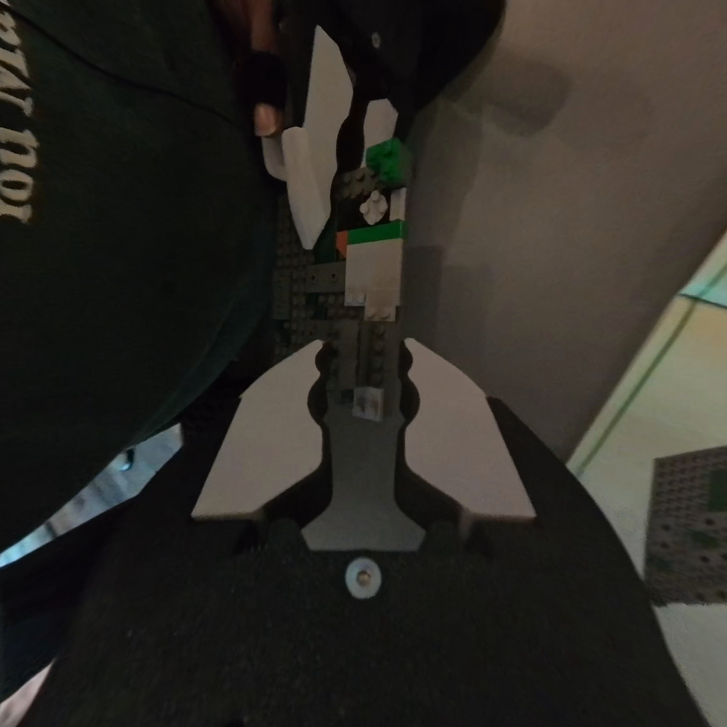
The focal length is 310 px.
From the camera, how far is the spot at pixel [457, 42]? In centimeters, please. 19.1
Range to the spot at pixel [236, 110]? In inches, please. 7.6
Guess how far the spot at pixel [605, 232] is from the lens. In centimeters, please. 17.0
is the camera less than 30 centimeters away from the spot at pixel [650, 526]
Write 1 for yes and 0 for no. 1
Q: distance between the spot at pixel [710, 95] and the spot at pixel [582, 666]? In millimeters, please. 246
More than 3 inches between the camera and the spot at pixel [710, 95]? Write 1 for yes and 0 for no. 1
